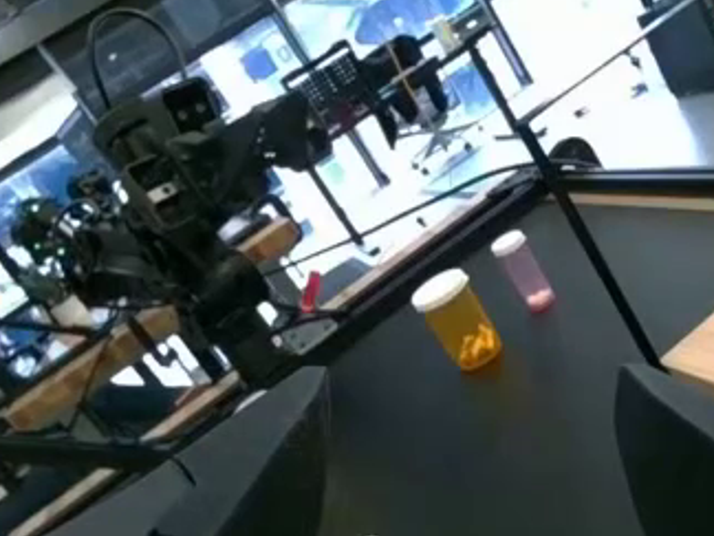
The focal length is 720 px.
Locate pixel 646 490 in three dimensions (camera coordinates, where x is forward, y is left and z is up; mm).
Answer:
(92, -39, -30)

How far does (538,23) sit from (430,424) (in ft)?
11.482

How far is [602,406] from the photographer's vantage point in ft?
1.297

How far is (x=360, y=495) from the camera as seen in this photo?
46.2cm

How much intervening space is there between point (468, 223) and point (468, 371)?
0.319 metres

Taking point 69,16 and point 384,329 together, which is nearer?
point 384,329

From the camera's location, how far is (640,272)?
1.661 feet

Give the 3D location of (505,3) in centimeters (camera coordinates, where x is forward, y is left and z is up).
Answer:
(358.3, -75.5, 132.9)

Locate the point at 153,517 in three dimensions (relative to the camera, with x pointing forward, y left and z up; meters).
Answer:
(0.065, 0.018, -0.022)

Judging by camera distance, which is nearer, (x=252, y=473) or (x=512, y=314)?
(x=252, y=473)

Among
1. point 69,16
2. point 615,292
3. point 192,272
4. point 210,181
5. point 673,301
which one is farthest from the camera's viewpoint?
point 69,16

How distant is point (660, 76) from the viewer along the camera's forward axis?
3747 mm

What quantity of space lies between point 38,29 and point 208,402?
331.7 centimetres

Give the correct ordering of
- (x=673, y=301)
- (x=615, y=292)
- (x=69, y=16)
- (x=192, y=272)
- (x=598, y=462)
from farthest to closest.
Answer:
(x=69, y=16) > (x=192, y=272) > (x=673, y=301) > (x=598, y=462) > (x=615, y=292)

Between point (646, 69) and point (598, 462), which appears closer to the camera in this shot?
point (598, 462)

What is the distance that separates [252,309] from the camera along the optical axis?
731 mm

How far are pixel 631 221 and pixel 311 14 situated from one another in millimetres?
3304

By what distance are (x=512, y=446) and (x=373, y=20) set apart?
349.2 centimetres

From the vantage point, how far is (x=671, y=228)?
1.769 ft

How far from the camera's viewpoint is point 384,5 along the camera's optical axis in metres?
3.616

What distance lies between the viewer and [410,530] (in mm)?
401

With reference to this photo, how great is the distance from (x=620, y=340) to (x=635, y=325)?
13.0cm

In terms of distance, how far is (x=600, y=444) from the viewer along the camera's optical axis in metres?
0.366
